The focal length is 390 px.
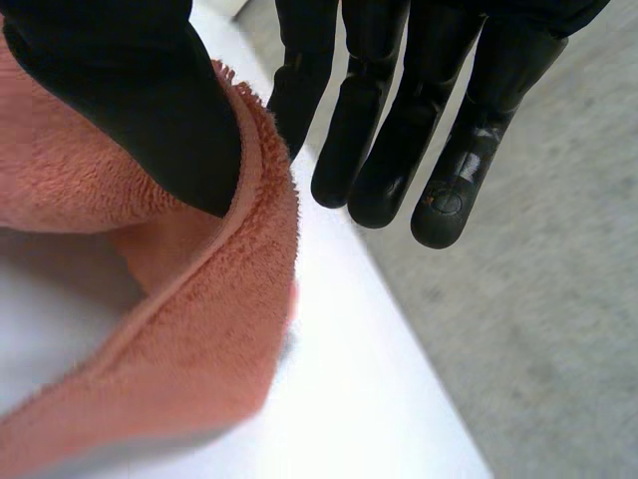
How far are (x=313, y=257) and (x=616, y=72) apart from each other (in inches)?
19.99

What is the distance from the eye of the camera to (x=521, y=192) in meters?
0.621

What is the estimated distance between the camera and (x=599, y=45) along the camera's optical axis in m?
0.564

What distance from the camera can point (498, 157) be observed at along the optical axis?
0.639 metres

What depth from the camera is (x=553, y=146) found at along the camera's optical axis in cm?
59.7

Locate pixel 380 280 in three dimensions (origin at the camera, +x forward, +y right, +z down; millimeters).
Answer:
(737, 121, 84)

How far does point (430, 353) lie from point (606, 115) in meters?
0.464

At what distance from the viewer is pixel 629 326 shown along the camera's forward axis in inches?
21.61

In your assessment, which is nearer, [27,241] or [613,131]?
[27,241]

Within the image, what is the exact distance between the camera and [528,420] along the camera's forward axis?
0.620 meters

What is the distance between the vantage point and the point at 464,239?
2.201 ft

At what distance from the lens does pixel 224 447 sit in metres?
0.320

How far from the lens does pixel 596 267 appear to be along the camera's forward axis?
0.569 metres

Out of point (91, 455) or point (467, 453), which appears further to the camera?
point (467, 453)

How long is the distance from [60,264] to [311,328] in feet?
0.932

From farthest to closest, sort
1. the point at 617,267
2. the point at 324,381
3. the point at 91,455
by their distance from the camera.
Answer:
the point at 617,267 > the point at 324,381 > the point at 91,455

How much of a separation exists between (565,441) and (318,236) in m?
0.493

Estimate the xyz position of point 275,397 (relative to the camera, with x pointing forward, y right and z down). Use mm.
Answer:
(387, -39, 159)

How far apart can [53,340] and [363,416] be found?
35.0 centimetres

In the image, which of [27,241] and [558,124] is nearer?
[27,241]

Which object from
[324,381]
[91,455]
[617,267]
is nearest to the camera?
[91,455]

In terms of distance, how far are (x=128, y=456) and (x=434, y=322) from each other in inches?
21.68

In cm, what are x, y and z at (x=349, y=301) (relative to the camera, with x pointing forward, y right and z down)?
(60.1, 5.2, 10.0)
